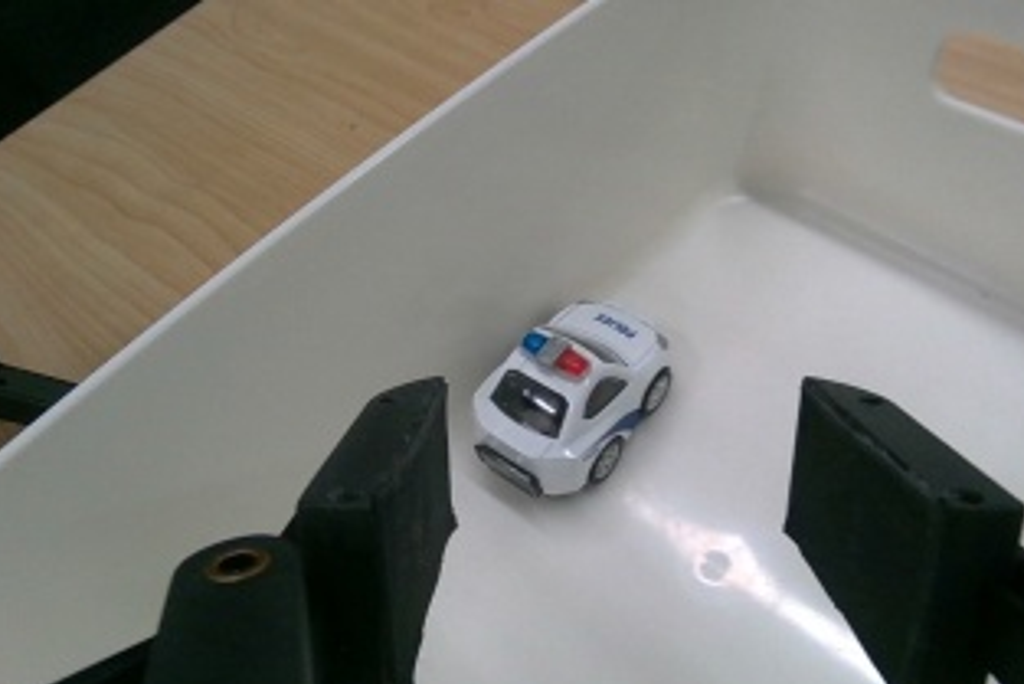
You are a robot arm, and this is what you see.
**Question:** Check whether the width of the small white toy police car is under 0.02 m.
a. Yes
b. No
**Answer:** b.

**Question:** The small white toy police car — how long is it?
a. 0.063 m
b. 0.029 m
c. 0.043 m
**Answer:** a.

